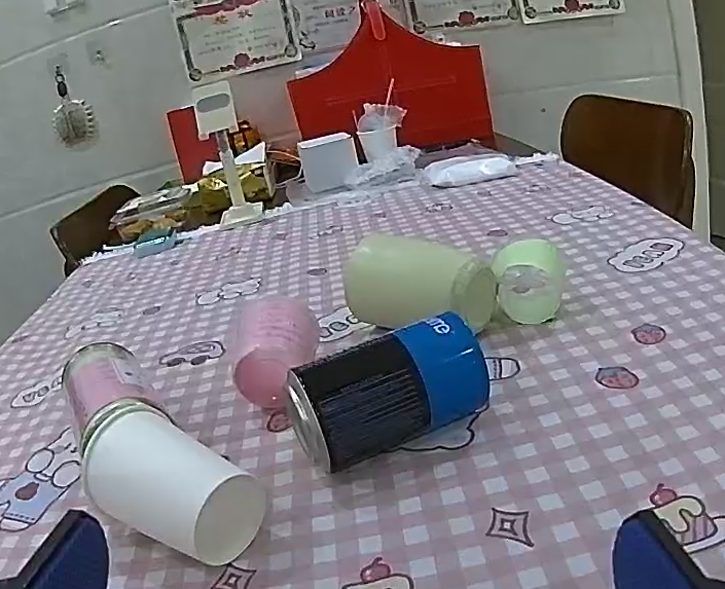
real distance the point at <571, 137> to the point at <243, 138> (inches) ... 28.0
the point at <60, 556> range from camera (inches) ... 3.5
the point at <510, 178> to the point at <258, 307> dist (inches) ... 23.3
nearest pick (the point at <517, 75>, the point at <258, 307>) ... point at <258, 307>
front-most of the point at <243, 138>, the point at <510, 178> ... point at <510, 178>
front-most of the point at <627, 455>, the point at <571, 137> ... point at <627, 455>
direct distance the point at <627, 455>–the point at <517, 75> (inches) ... 53.2
